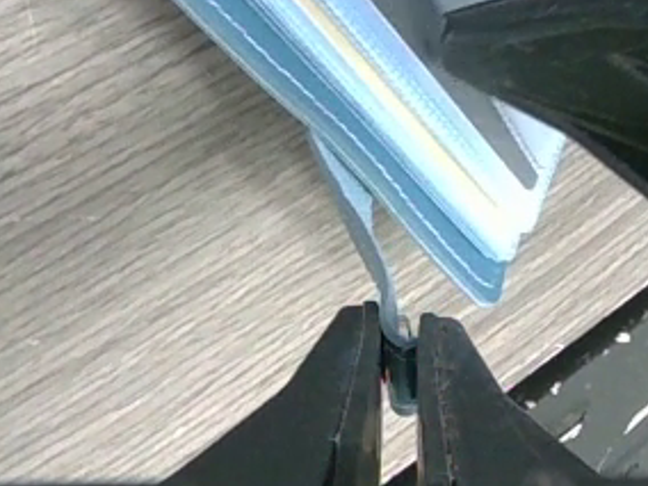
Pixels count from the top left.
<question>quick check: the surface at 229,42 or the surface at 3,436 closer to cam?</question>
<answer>The surface at 229,42.</answer>
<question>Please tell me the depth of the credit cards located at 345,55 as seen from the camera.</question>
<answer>Around 6.8 inches.</answer>
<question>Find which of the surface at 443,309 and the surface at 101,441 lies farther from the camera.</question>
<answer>The surface at 443,309.</answer>
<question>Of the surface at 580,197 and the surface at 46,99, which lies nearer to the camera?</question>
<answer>The surface at 46,99.</answer>
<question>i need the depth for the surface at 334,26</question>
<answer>Around 6.7 inches.</answer>
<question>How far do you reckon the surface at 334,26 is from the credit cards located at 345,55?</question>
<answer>Around 0.2 inches.</answer>
